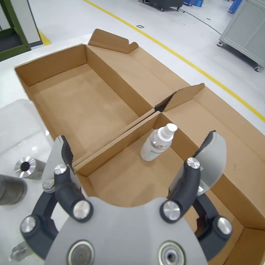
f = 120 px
Could you figure out which of the spot at (133,138) and the spray bottle at pixel (157,144) is farther away? Answer in JSON.
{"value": "spot at (133,138)"}
What's the camera depth reading for the spot at (98,70)? Use inches. Answer in JSON.
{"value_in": 14.9}
If I'm looking through this camera, how far away is the silver sleeve at pixel (27,167)? Use inches. Answer in JSON.
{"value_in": 8.3}
Need the closer of the spot at (199,37) and the spot at (21,120) to the camera. Answer in JSON.
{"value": "spot at (21,120)"}
Camera-wise, the spot at (210,115) or the spot at (227,46), which is closer? Answer in JSON.
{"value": "spot at (210,115)"}
What's the spatial distance between the silver sleeve at pixel (27,167) and the spot at (199,37)? Use inches. Answer in JSON.
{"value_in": 125.5}
